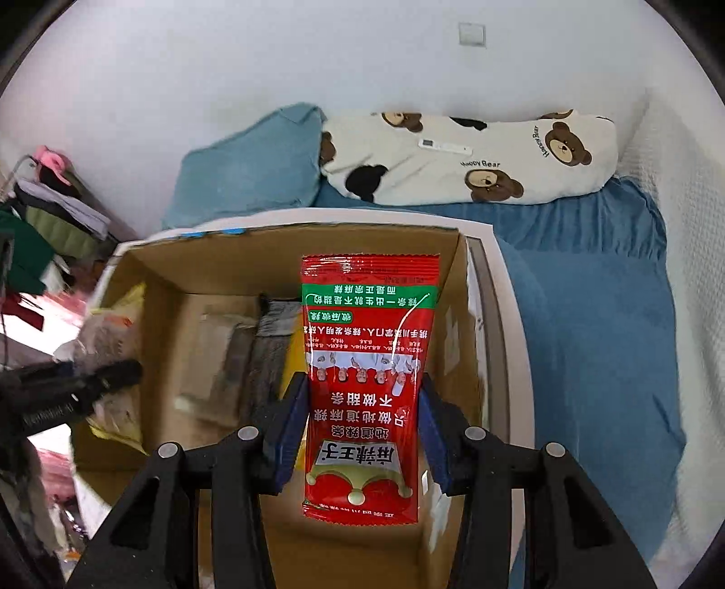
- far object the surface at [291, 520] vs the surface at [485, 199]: The surface at [485, 199]
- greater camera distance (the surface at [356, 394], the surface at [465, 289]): The surface at [465, 289]
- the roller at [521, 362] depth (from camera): Not in the image
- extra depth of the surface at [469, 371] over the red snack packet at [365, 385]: 57 mm
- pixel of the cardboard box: [154, 281]
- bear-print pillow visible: Yes
